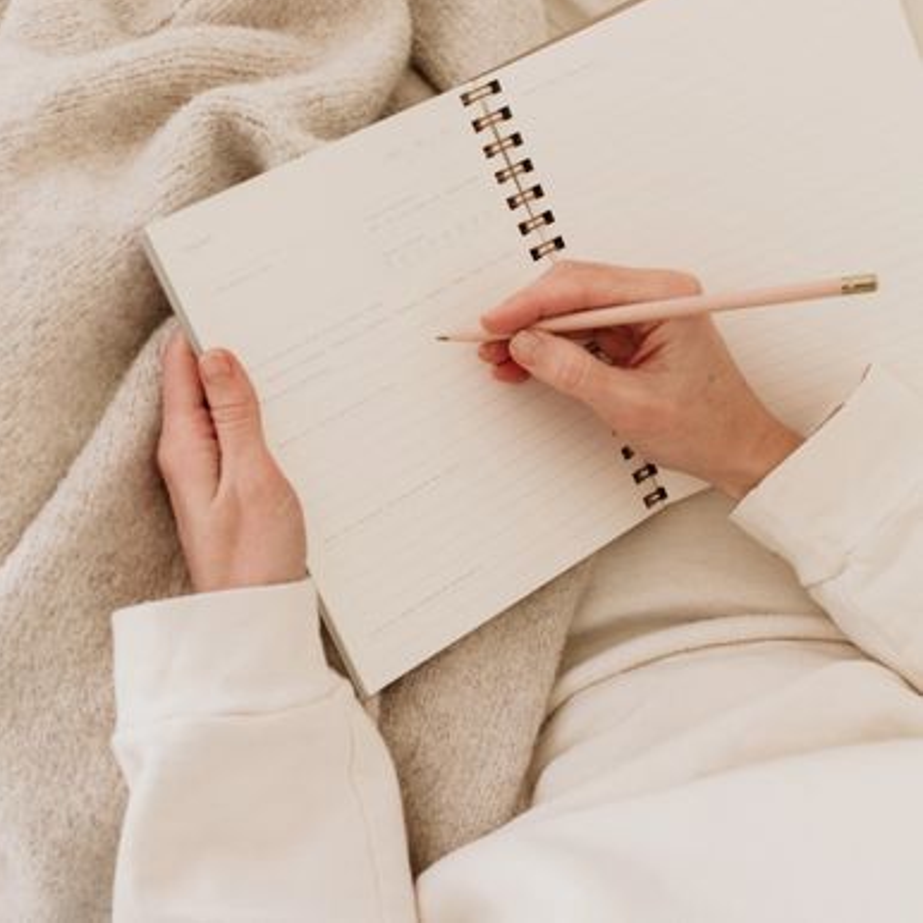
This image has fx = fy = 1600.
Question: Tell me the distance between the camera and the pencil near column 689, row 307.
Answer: Approximately 628 mm

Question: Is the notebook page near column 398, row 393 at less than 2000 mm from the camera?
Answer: Yes

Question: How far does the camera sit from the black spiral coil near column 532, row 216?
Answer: Approximately 718 mm

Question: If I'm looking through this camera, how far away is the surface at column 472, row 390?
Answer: Approximately 702 mm

